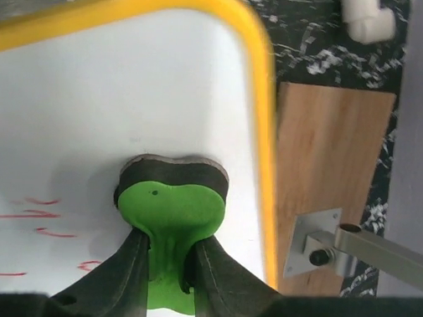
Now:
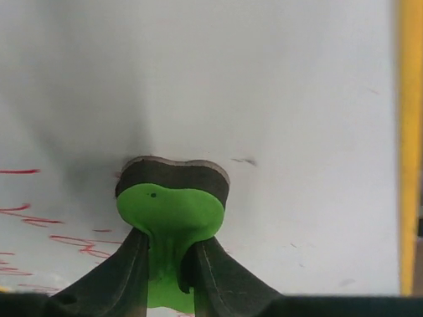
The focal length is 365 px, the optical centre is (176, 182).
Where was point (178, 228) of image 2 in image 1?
moved
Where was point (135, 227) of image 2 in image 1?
on the gripper
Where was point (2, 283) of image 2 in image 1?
out of view
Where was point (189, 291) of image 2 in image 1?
on the gripper
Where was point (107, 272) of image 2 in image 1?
on the gripper
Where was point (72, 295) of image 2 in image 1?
on the gripper
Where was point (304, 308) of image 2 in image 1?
on the gripper
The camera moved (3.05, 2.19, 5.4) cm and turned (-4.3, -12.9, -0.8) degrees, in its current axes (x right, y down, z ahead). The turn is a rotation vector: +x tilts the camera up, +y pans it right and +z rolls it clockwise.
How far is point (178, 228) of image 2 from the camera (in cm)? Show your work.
Same point in image 1: it moved, so can't triangulate
Depth ≈ 12.1 cm
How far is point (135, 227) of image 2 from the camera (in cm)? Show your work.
Same point in image 1: it moves with the camera, so can't triangulate
Depth ≈ 12.7 cm
